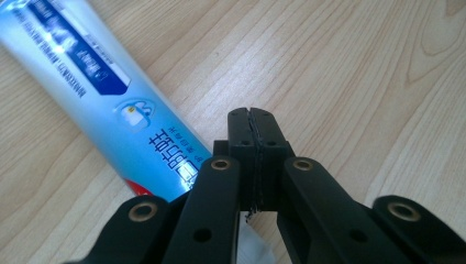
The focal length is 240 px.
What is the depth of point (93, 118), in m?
0.103
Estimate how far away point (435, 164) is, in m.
0.135
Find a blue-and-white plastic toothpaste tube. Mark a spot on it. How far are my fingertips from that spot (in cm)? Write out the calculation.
Where the fingertips would meet: at (254, 136), depth ≈ 11.2 cm
Blue-and-white plastic toothpaste tube: at (103, 103), depth ≈ 10.0 cm
Ahead = object depth − fingertip depth = 10.0 − 11.2 = -1.2 cm
Right of the fingertips ≈ -6.4 cm
Down from the fingertips ≈ -1.4 cm
Distance = √(ahead² + right² + down²) = √((-1.2)² + (-6.4)² + (-1.4)²) = 6.7 cm
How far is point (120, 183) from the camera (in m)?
0.120
